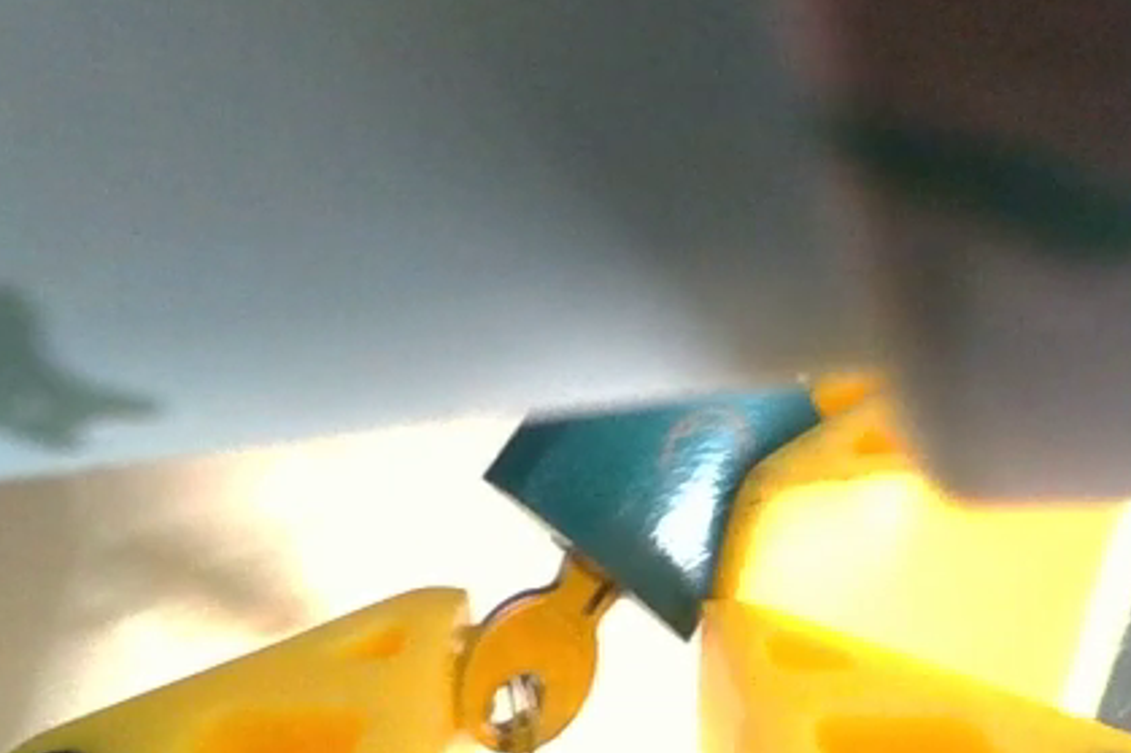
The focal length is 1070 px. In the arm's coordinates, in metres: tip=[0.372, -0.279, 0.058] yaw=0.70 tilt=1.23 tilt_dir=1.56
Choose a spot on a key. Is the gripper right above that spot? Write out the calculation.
Key: pixel (530, 667)
Going straight down, the gripper lands at: (595, 639)
Error right in the image ≈ -0.008 m
Error up in the image ≈ -0.002 m
Image right, in the arm's axes = (cos(yaw), sin(yaw)) = (cos(0.70), sin(0.70)) = (0.765, 0.644)
Image up, in the arm's axes = (-sin(yaw), cos(yaw)) = (-0.644, 0.765)
Move = error right · image right + error up · image up = -0.008 · (0.765, 0.644) + (-0.002) · (-0.644, 0.765) = (-0.005, -0.007) m
Goal = tip + move = (0.372, -0.279) + (-0.005, -0.007) = (0.367, -0.286) m
Distance to move = √((-0.005)² + (-0.007)²) = 0.009 m
Lined up (within 0.02 m)? 0.009 < 0.02, so yes
